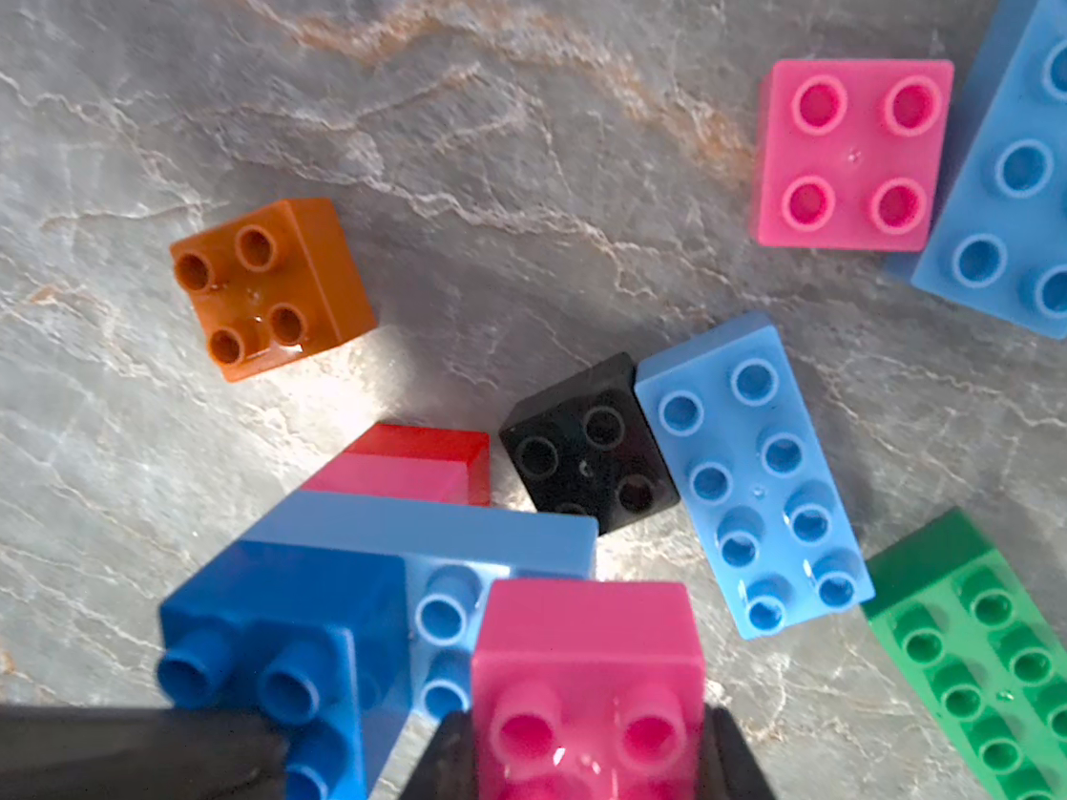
Prompt: In OpenGL-style texture coordinates with v = 0 at the bottom of the image, which has the greater v, the orange brick at pixel (268, 275) or the pink brick at pixel (586, 653)?
A) the orange brick B) the pink brick
Response: A

Prompt: Would choosing the orange brick at pixel (268, 275) be an error if the request was for whichever of the orange brick at pixel (268, 275) and the pink brick at pixel (586, 653) is further right in the image?
A) yes B) no
Response: A

Prompt: If this photo were converted to a disparity image with closer points shown lighter, which would be lighter, the pink brick at pixel (586, 653) or the orange brick at pixel (268, 275)?
A) the orange brick B) the pink brick
Response: B

Prompt: A list of the two items meant to run from right to left was accidentally written left to right. Which item heads that mistaken list, the pink brick at pixel (586, 653) or the orange brick at pixel (268, 275)?
A) the pink brick B) the orange brick
Response: B

